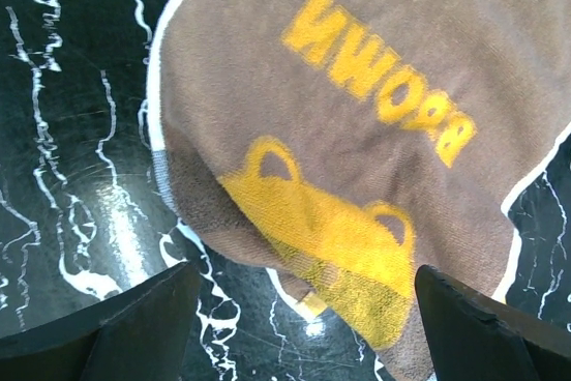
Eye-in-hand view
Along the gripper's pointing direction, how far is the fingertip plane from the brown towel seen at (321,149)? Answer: 11.0 cm
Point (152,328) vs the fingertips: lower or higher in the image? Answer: lower
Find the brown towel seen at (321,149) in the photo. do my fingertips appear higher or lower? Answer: lower
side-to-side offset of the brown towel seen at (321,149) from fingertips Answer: right 0.7 cm
